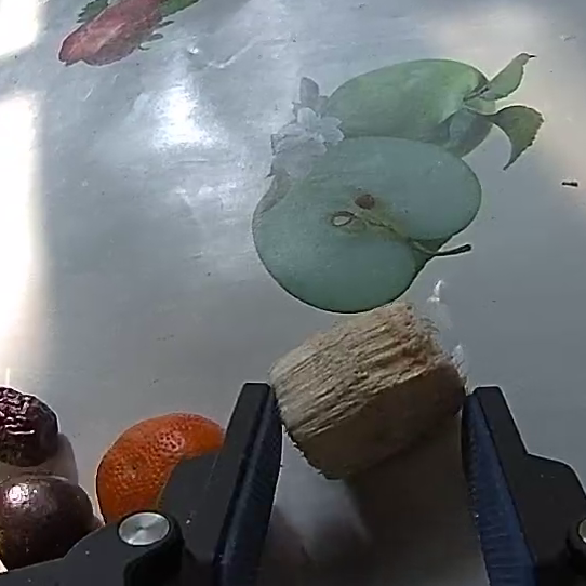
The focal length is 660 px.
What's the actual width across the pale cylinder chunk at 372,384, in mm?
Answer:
30 millimeters.
